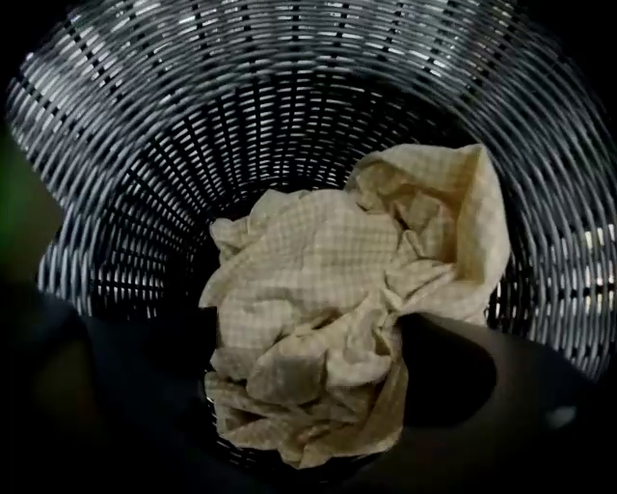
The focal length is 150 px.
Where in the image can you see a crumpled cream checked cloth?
[328,310]

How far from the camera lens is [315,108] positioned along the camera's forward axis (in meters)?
0.11

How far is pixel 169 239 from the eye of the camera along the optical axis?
12.6cm
